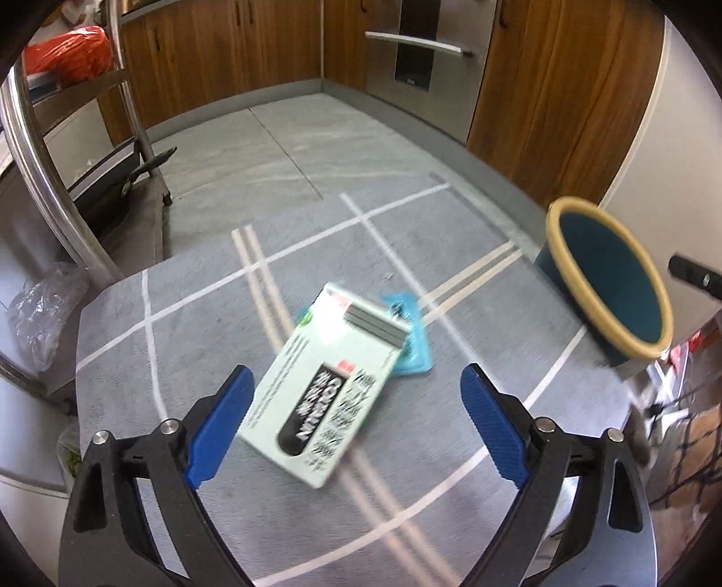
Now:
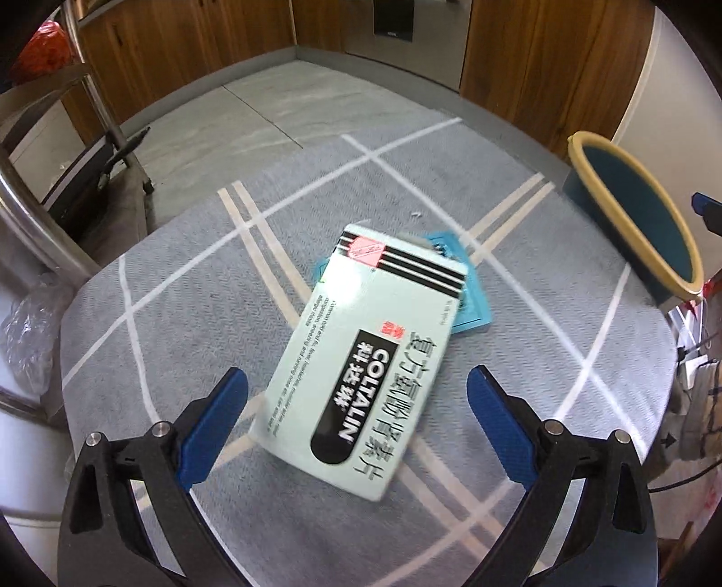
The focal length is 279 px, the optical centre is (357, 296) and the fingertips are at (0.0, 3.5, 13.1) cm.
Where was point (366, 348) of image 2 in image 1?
[325, 377]
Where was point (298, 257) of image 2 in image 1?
[289, 300]
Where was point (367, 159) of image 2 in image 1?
[357, 221]
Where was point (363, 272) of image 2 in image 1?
[331, 321]
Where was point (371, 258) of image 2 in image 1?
[339, 311]
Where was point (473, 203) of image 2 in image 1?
[438, 269]
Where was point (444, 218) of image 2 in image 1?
[410, 281]
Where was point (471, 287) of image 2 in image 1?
[418, 341]
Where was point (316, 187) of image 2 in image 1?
[312, 242]
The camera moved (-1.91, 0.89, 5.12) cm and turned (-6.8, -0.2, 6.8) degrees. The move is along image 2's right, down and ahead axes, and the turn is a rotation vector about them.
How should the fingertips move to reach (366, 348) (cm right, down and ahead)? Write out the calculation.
Match in image 1: (325, 377)
Lens distortion: small
With the camera's turn undone = (325, 377) rotated by (6.8, 0.2, -6.8) degrees = (334, 345)
Parallax in x = 334 - 366 = -32 px
Pixels from centre = 334 - 357 = -23 px
Depth = (focal length × move right - pixels from centre × move ahead) / parallax = (279 × (-1.91) - (-23) × 5.12) / (-32) = (-532.89 - (-117.76)) / (-32) = -415.13 / (-32) = 13.0 cm
Right of the camera = (x - centre x) × depth / focal length = (366 - 357) × 13.0 / 279 = 0.4 cm
Down from the camera = (y - centre y) × depth / focal length = (348 - 296) × 13.0 / 279 = 2.4 cm
Offset = (right, down, depth) - fingertips = (0.4, 2.4, 13.0) - (0.0, 3.5, 13.1) = (0.4, -1.1, -0.1) cm
Between the fingers? yes
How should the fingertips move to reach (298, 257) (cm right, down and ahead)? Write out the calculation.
Match in image 1: (289, 300)
Lens distortion: too large to triangulate
Depth by eye ≈ 18.3 cm
Right of the camera = (x - centre x) × depth / focal length = (298 - 357) × 18.3 / 279 = -3.9 cm
Down from the camera = (y - centre y) × depth / focal length = (257 - 296) × 18.3 / 279 = -2.6 cm
Offset = (right, down, depth) - fingertips = (-3.9, -2.6, 18.3) - (0.0, 3.5, 13.1) = (-3.9, -6.1, 5.2) cm
Between the fingers? no
